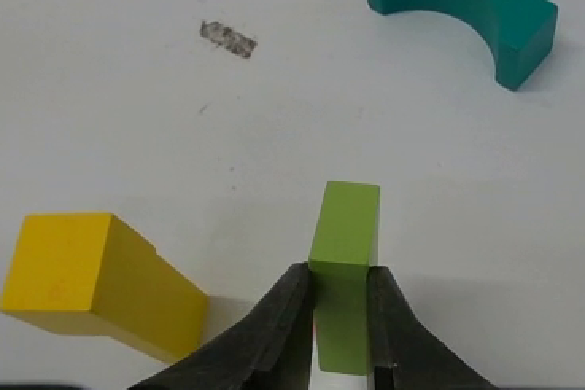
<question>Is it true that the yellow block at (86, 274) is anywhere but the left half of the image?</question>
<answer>no</answer>
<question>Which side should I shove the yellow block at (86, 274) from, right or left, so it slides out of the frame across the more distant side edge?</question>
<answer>left</answer>
